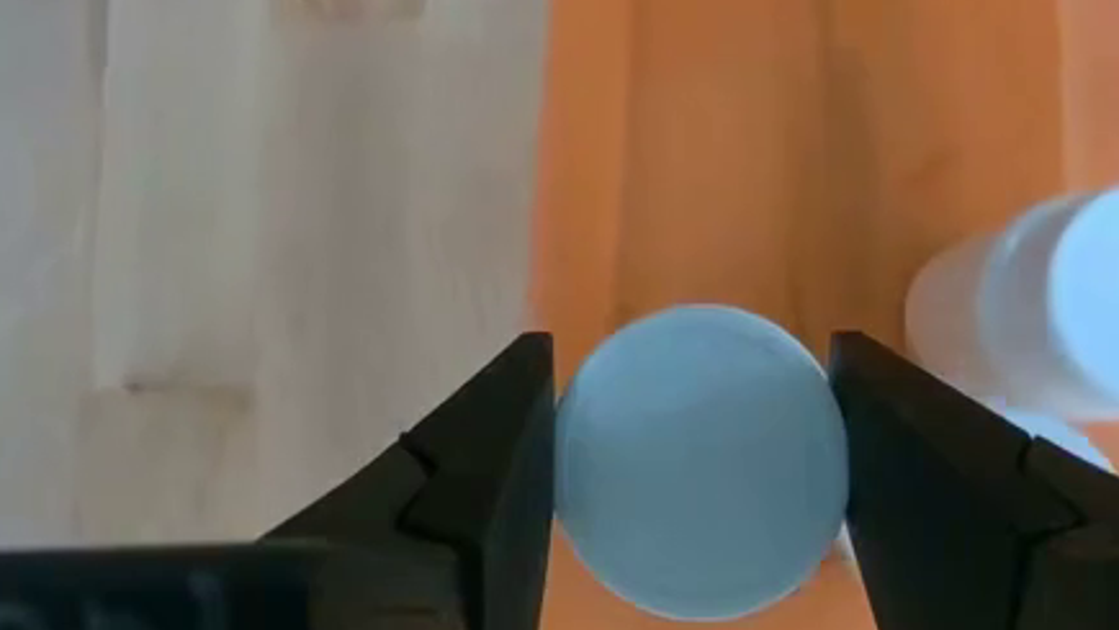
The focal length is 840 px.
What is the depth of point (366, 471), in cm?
7.0
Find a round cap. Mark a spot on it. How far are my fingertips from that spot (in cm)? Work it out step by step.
Where the fingertips would meet: pixel (712, 381), depth ~ 10.9 cm
Round cap: pixel (700, 438), depth ~ 9.7 cm
Ahead = object depth - fingertip depth = 9.7 - 10.9 = -1.2 cm
Right of the fingertips ~ -0.2 cm
Down from the fingertips ~ 0.5 cm
Distance = sqrt(ahead**2 + right**2 + down**2) = sqrt((-1.2)**2 + (-0.2)**2 + 0.5**2) = 1.3 cm
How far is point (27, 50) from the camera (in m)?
0.22
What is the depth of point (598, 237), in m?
0.20
